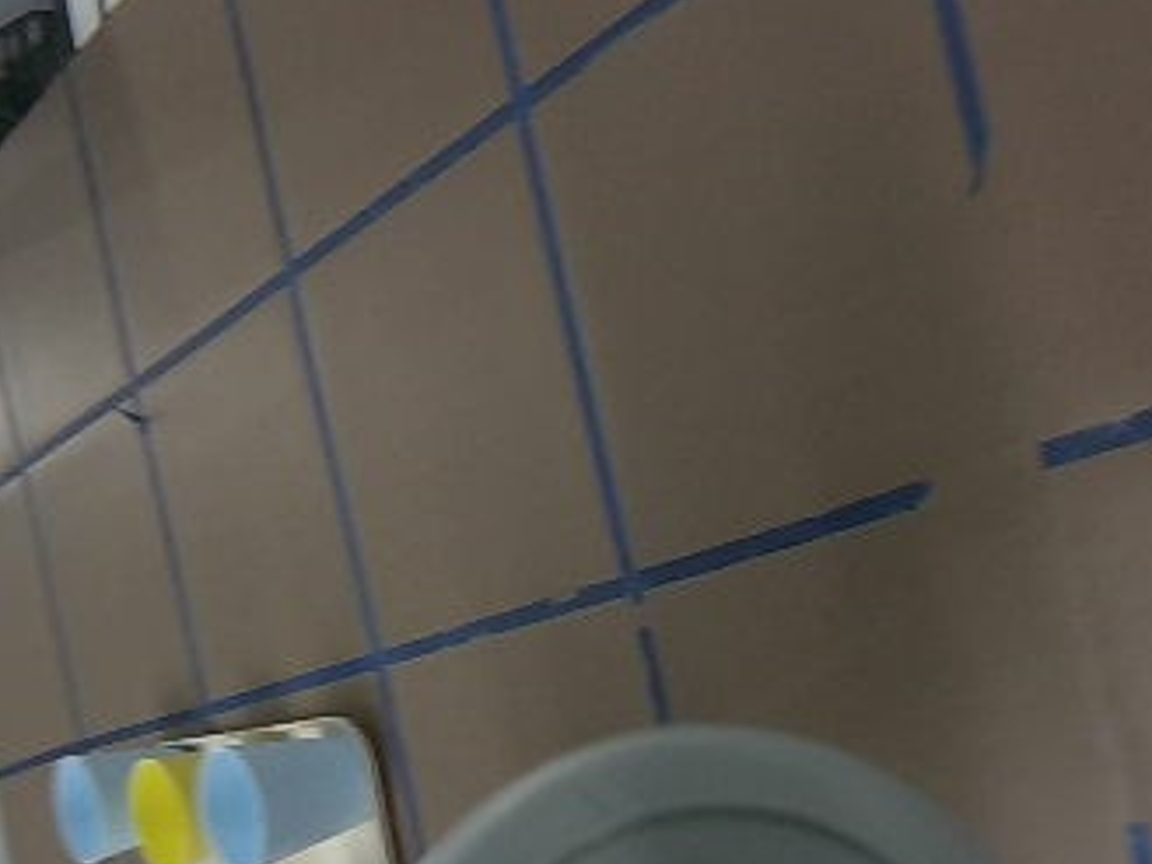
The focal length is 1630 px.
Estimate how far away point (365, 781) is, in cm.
98.1
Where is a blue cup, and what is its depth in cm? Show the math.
Pixel: (292, 792)
Edge pixels: (205, 814), (371, 786)
Apparent size = sqrt((371 - 205)**2 + (814 - 786)**2) = 168 px
Real size ~ 10.4 cm
Depth = focal length * real size / apparent size = 1630 * 10.4 / 168 = 100.9 cm
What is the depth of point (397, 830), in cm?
98.3
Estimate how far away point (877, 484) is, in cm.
65.5
